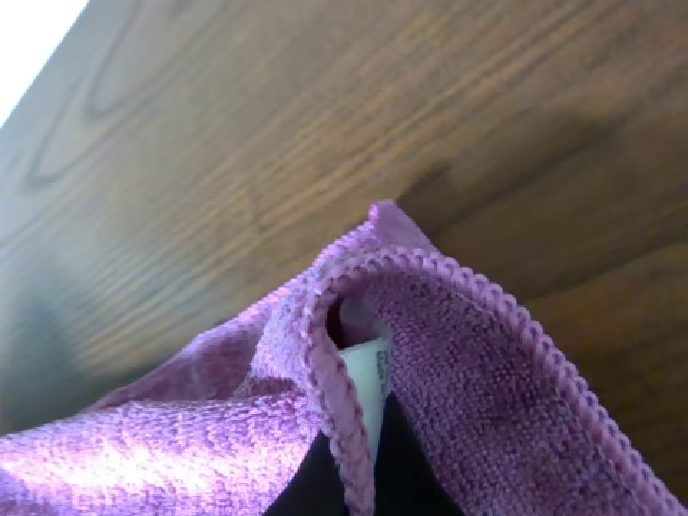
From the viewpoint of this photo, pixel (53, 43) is 0.377 m away.
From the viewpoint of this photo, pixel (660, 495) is 0.089 m away.
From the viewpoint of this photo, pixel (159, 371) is 0.199 m away.
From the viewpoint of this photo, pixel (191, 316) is 0.201 m away.
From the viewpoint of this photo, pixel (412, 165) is 0.144 m away.
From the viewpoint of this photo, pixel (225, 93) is 0.214 m away.
